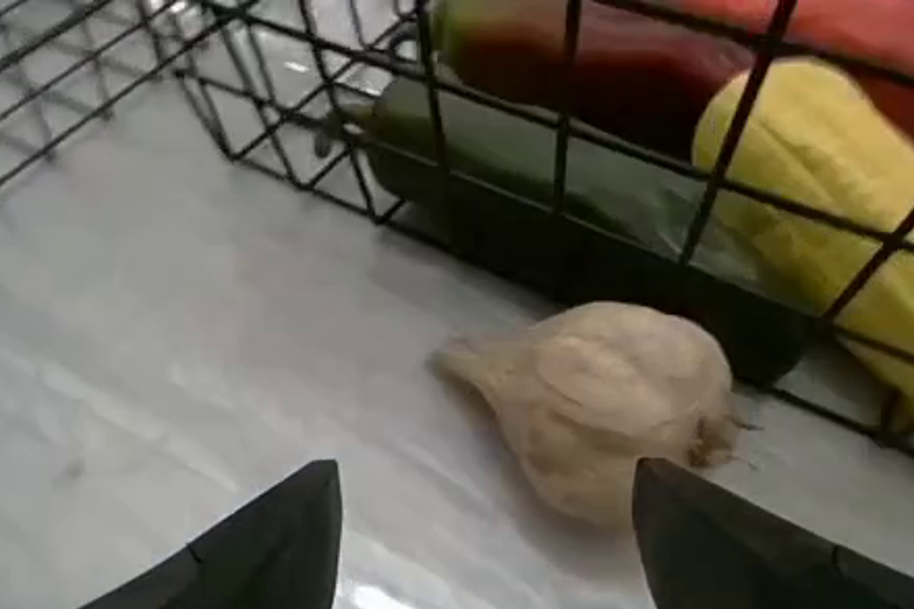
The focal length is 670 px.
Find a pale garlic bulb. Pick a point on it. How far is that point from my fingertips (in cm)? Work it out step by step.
Where the fingertips would meet: at (485, 490), depth ≈ 10.9 cm
Pale garlic bulb: at (604, 400), depth ≈ 13.9 cm
Ahead = object depth − fingertip depth = 13.9 − 10.9 = 3.0 cm
Right of the fingertips ≈ 2.8 cm
Down from the fingertips ≈ -1.3 cm
Distance = √(ahead² + right² + down²) = √(3.0² + 2.8² + (-1.3)²) = 4.3 cm
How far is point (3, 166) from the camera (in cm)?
24.1
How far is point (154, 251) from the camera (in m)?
0.214
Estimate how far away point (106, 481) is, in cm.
16.7
